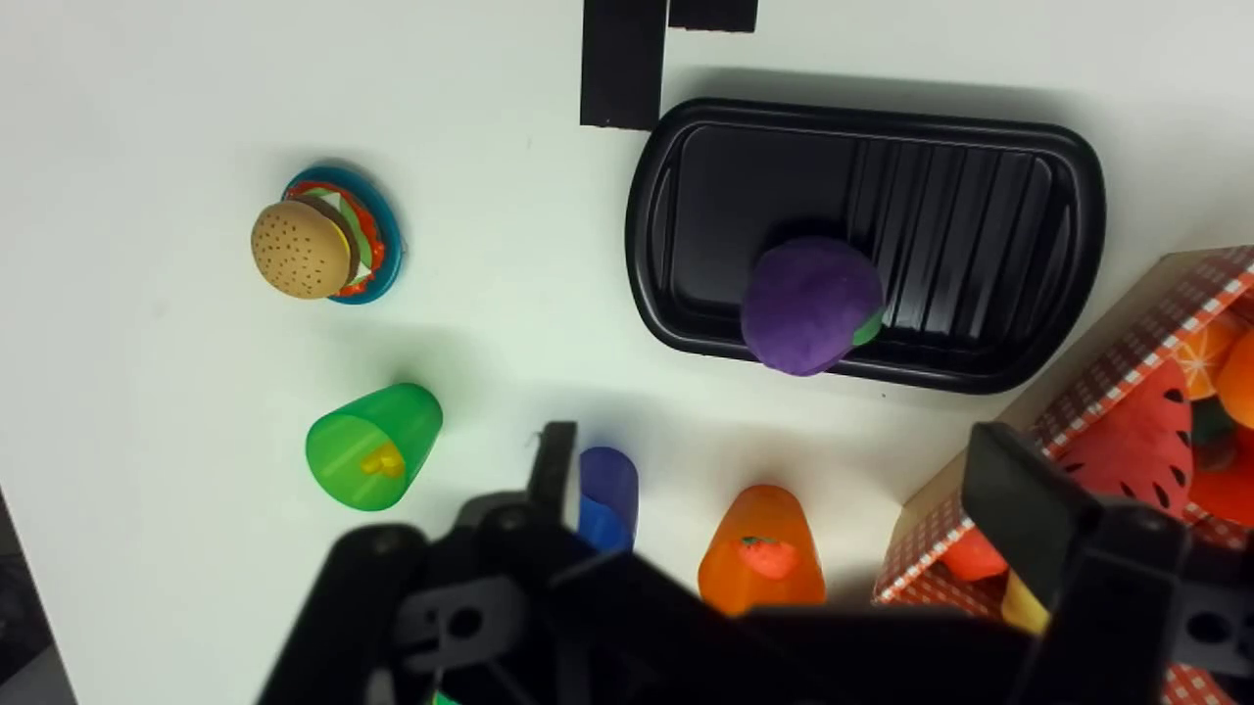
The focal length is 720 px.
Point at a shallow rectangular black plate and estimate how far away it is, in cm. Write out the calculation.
Pixel: (764, 176)
Edge pixels: (625, 228), (1099, 266)
Size in pixels = √((1099 − 625)² + (266 − 228)²) = 476 px
Physical size ≈ 26.0 cm
Distance = focal length × physical size ÷ size in pixels = 720 × 26.0 ÷ 476 = 39.3 cm
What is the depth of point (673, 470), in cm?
52.9
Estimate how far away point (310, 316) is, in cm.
55.4
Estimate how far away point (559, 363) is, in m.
0.52
